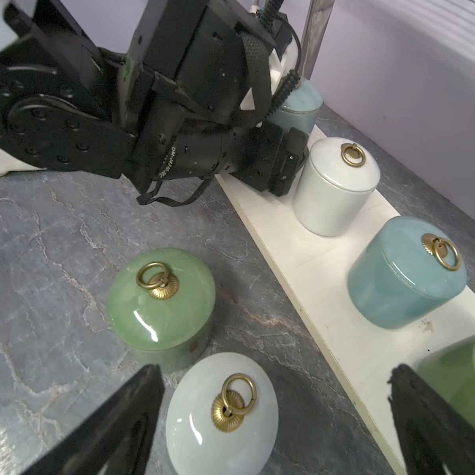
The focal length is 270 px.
Which one is farther, camera-wise: the green canister at pixel (161, 299) or the white canister at pixel (338, 183)? the white canister
More than 7 cm wide: is that true of the blue-grey canister at pixel (406, 276)? yes
how wide the white canister at pixel (338, 183) is? 7 cm
I want to know how far the green canister at pixel (161, 299) is from the blue-grey canister at pixel (406, 276). 18 cm
What's the camera's distance to the blue-grey canister at pixel (406, 276)? 20 cm
